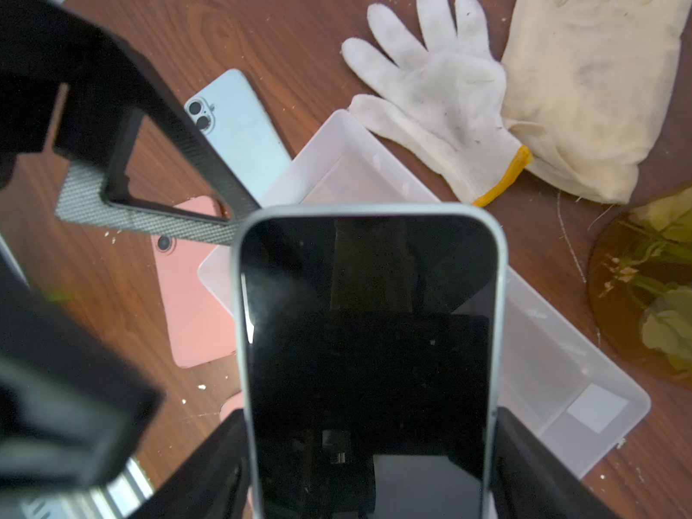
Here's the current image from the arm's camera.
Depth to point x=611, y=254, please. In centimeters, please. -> 23.6
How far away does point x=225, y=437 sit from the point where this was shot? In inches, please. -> 3.2
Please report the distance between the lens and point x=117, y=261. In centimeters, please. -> 31.6
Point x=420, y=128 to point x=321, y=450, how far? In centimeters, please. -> 25.6
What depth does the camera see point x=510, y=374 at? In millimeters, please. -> 246
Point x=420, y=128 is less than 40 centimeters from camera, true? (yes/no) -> Yes
